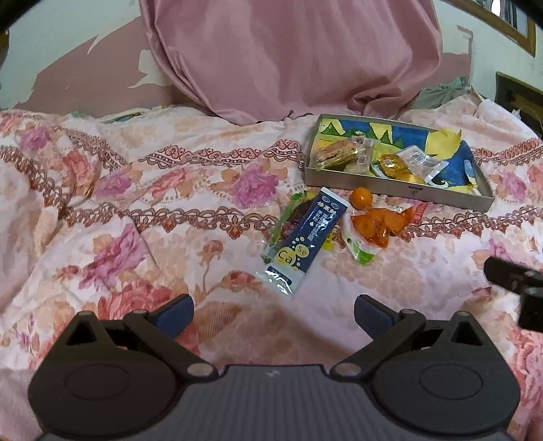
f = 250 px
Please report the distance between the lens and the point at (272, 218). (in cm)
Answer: roughly 33.8 centimetres
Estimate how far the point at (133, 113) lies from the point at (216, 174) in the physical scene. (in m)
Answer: roughly 0.578 metres
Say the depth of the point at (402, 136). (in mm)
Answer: roughly 505 millimetres
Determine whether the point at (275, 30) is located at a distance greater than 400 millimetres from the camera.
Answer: yes
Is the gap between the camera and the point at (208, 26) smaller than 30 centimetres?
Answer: no
